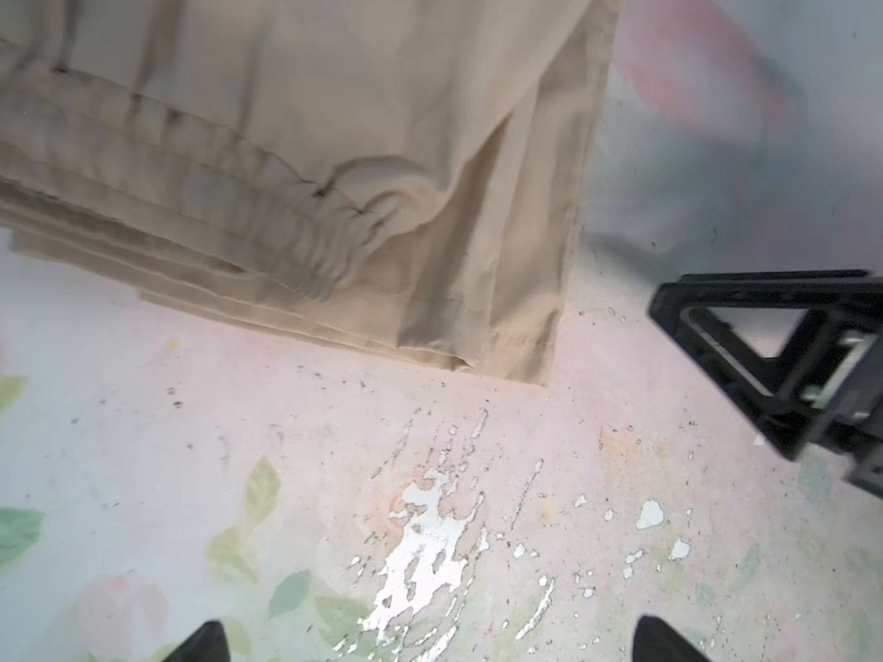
sideways move needed to align with the gathered waistband at pixel 133,168? (in inches) Return JSON. Count left as positive.
Answer:
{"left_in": 3.8}
Suppose you drive the end effector forward by 8.7 in. Would you still come up short of the gathered waistband at pixel 133,168? Return JSON.
Answer:
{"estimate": false}
Give the vertical distance between the gripper's pointing direction and the gathered waistband at pixel 133,168 in the hand-mounted camera view. (in inches) Return JSON. Count down as positive.
Answer:
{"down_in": -3.4}
